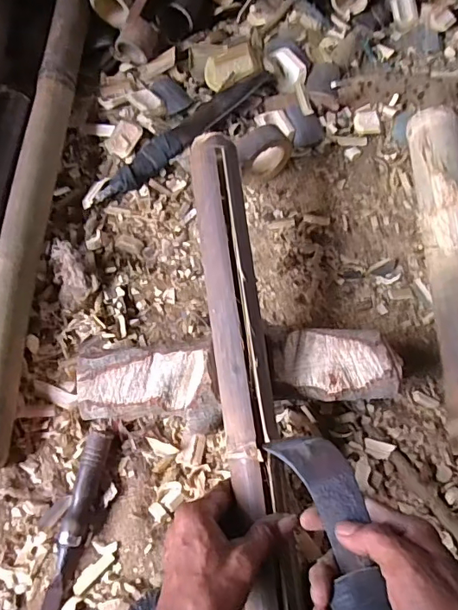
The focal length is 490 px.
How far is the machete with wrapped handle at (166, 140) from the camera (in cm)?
63.5
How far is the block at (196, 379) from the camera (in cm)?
52.6
